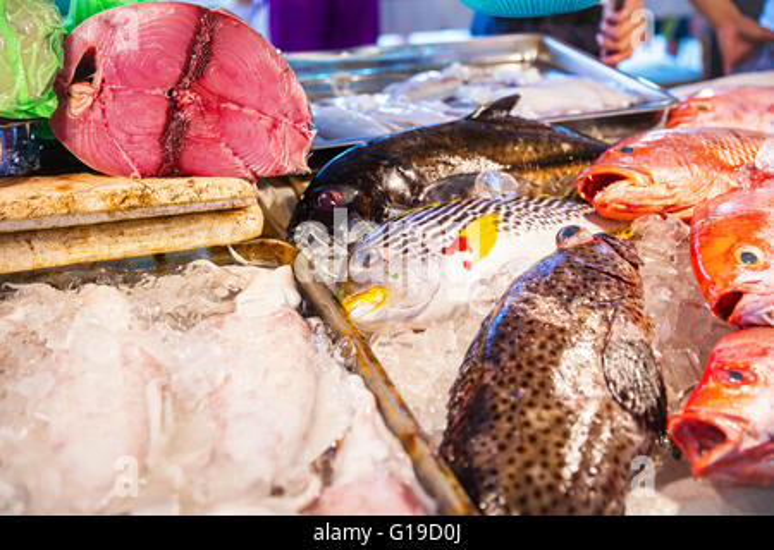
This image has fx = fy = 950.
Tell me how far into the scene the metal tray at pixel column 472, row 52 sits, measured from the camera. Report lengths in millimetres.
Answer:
1537 mm or so.
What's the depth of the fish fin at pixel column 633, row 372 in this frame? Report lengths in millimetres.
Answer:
Looks like 717 mm.
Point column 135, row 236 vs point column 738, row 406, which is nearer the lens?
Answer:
It's point column 738, row 406.
